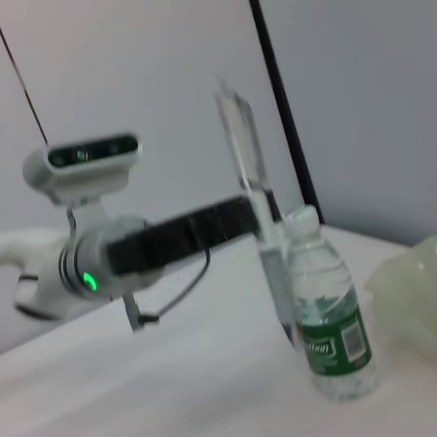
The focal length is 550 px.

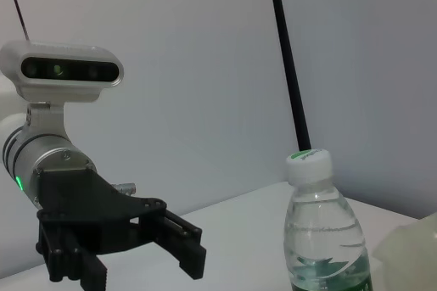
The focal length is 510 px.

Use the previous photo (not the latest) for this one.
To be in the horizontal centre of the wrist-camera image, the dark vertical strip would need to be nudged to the left.
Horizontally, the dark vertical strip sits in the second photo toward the right.
